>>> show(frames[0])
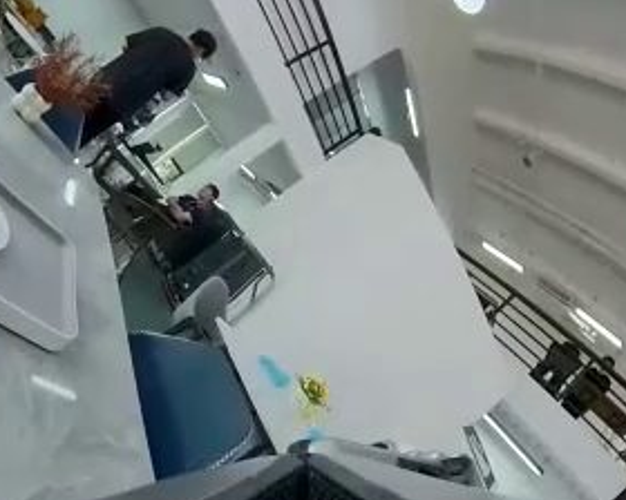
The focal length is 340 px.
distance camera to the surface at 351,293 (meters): 3.23
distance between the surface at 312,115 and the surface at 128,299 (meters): 3.53
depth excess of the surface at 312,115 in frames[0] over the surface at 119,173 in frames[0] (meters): 1.85
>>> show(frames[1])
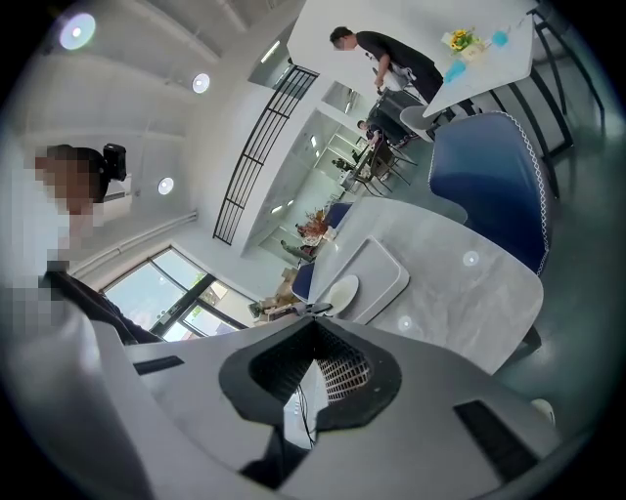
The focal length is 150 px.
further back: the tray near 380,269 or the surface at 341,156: surface at 341,156
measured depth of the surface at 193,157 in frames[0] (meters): 5.35
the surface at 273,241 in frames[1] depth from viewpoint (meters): 5.77
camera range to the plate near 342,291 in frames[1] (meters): 0.47
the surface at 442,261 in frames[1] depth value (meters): 0.22
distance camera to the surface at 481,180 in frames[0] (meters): 5.93
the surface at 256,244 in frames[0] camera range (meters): 3.69
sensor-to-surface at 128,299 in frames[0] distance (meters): 2.36
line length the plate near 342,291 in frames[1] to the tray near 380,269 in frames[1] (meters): 0.16
